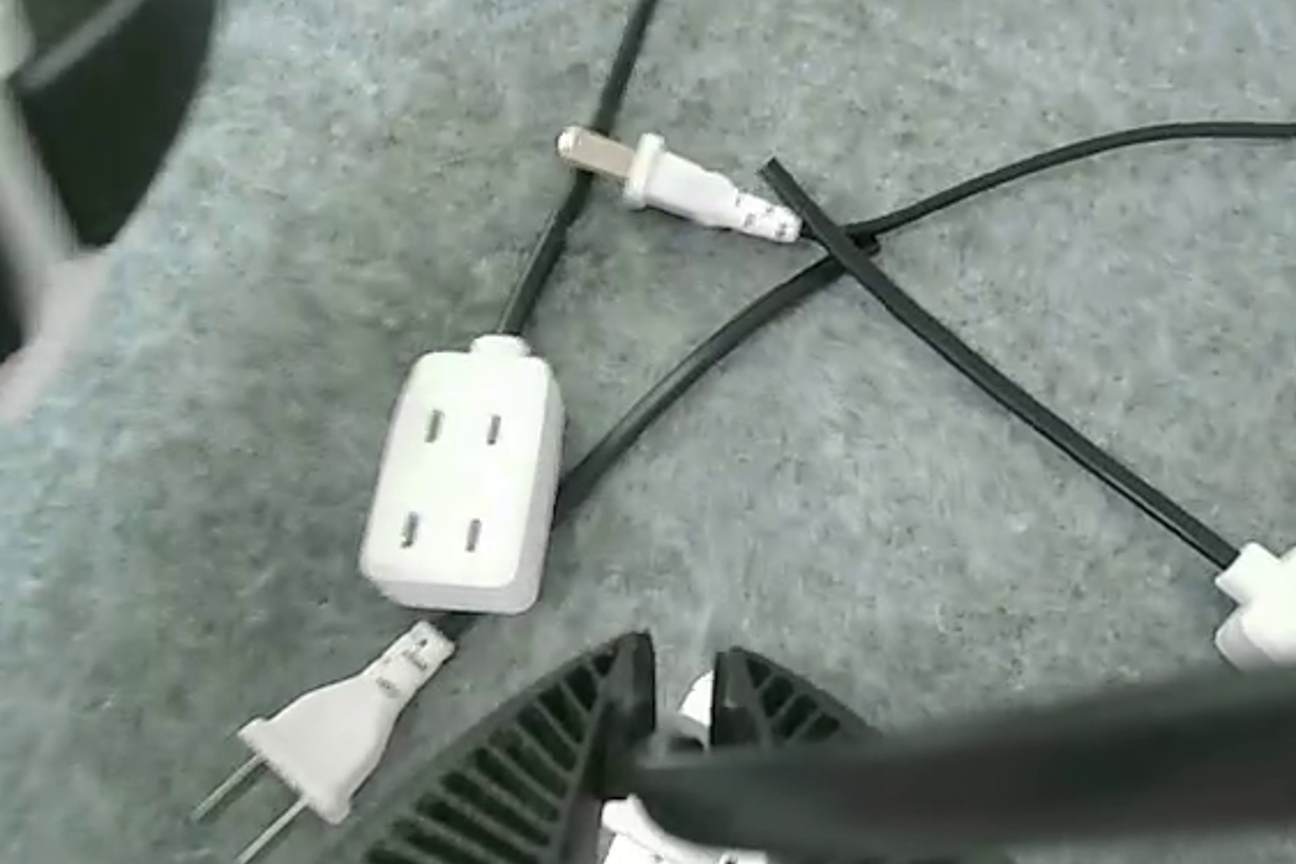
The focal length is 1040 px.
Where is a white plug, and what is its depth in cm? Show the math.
Location: (473, 448)
Edges: (443, 607), (490, 337)
Apparent size = √((490 - 443)² + (607 - 337)²) = 274 px
Real size ≈ 5.8 cm
Distance = focal length · real size / apparent size = 1040 · 5.8 / 274 = 22.0 cm
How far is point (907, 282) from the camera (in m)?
0.239
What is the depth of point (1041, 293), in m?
0.239
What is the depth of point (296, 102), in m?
0.244
